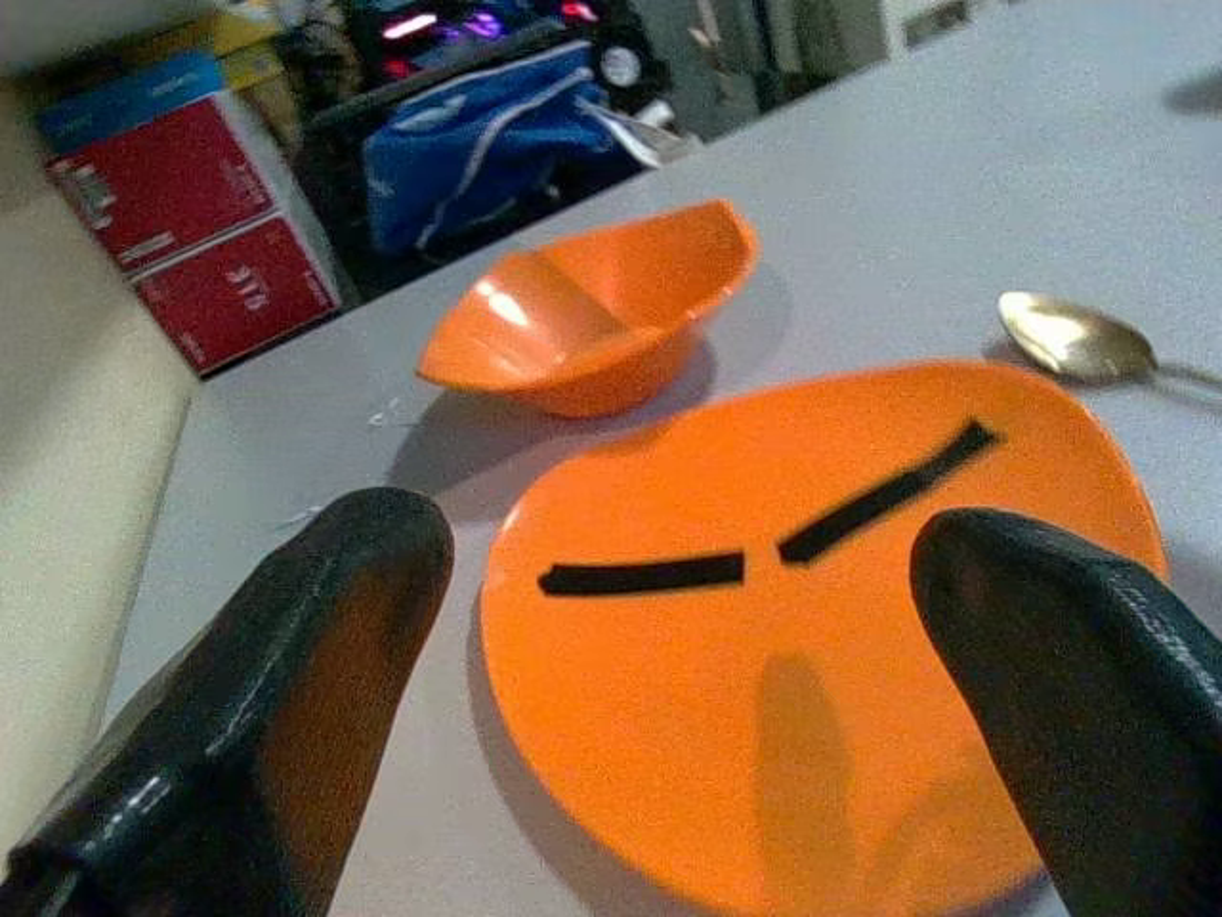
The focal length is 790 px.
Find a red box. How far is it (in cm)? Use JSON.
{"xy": [235, 295], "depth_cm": 72.5}
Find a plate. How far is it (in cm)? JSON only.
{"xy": [722, 688], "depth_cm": 24.2}
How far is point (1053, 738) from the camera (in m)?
0.076
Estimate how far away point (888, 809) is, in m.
0.195
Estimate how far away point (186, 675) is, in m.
0.061
